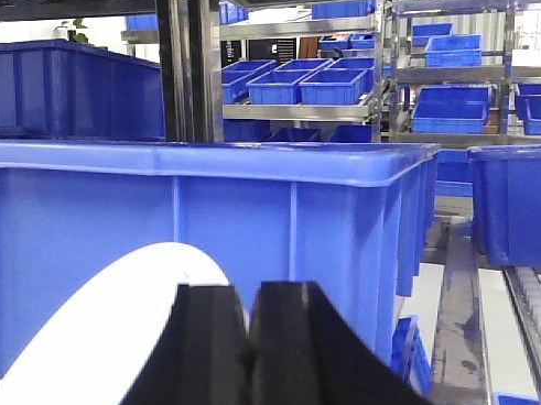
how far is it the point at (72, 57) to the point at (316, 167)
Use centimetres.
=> Estimated: 74.4 centimetres.
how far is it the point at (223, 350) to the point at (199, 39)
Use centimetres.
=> Estimated: 99.6 centimetres.
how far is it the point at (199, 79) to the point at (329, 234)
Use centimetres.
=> Estimated: 80.7 centimetres.
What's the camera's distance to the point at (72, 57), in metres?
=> Roughly 0.888 metres from the viewpoint.
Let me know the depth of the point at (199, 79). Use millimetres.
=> It's roughly 1037 millimetres from the lens.
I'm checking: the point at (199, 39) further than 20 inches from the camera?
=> Yes
